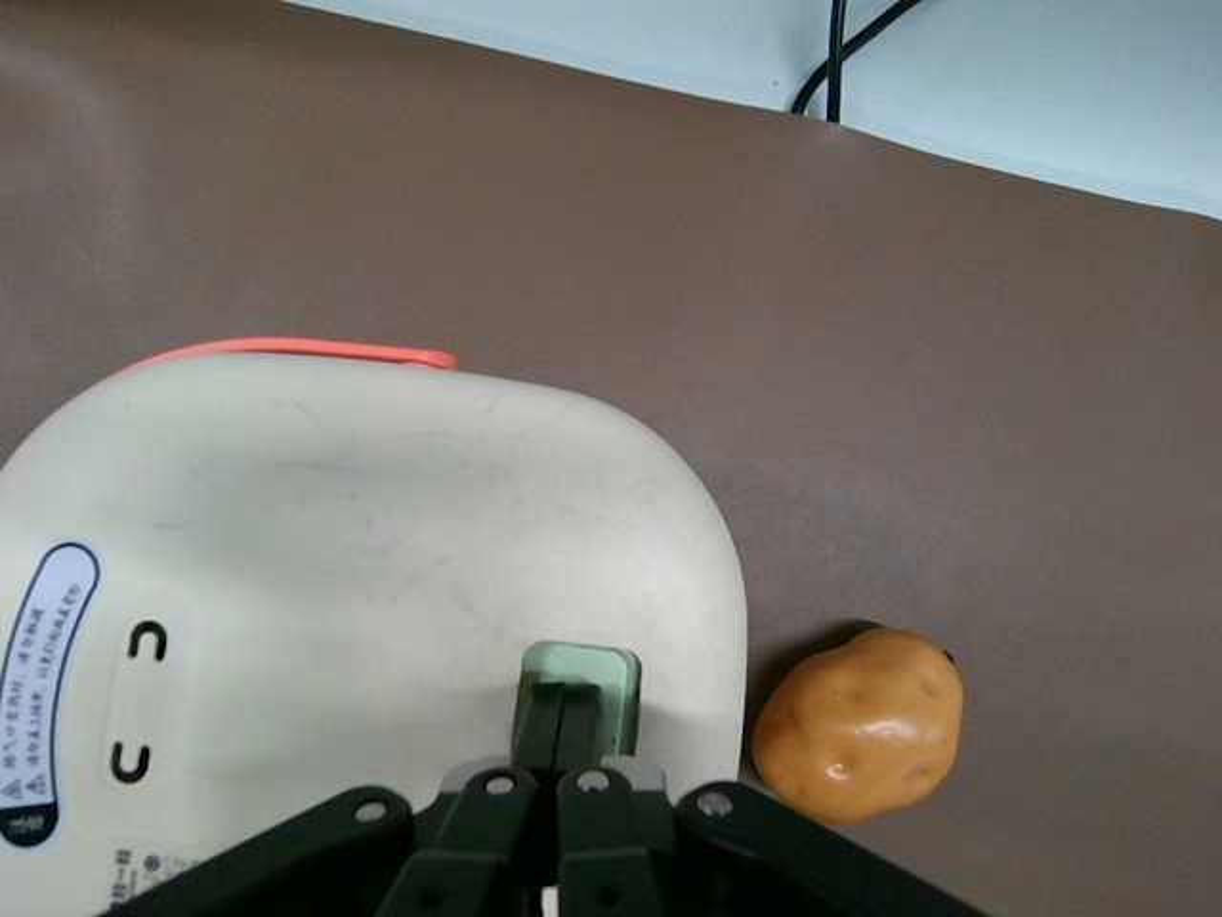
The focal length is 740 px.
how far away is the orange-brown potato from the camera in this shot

Roughly 28.6 cm.

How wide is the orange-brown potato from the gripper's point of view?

Roughly 8.9 cm.

